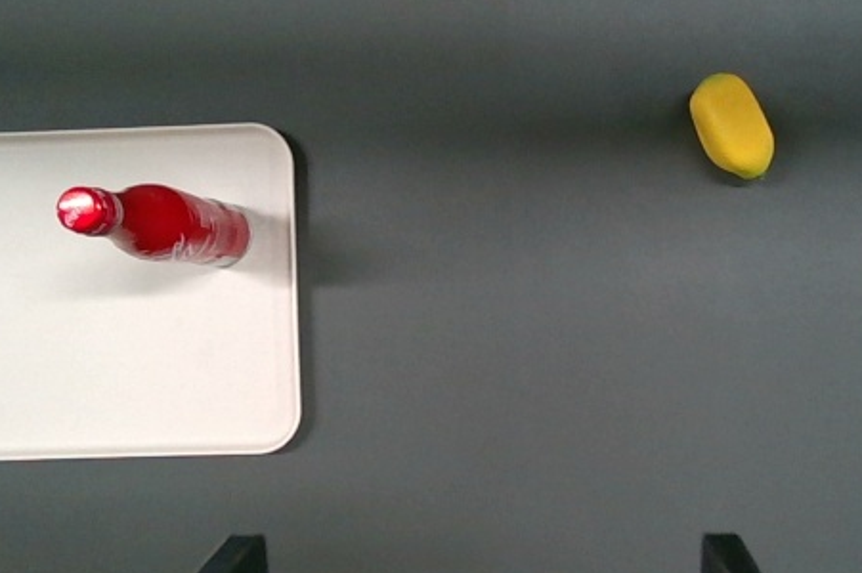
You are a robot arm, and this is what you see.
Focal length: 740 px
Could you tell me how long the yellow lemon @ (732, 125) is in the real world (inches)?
Probably 3.4 in.
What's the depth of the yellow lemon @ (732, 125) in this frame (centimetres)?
55.2 cm.
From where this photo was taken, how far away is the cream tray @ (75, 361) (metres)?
That's 0.600 m.
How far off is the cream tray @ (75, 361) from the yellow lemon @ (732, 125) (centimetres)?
About 55.8 cm, straight-line.
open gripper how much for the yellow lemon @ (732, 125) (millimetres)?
It's about 51 mm across.
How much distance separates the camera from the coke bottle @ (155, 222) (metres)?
That's 0.468 m.
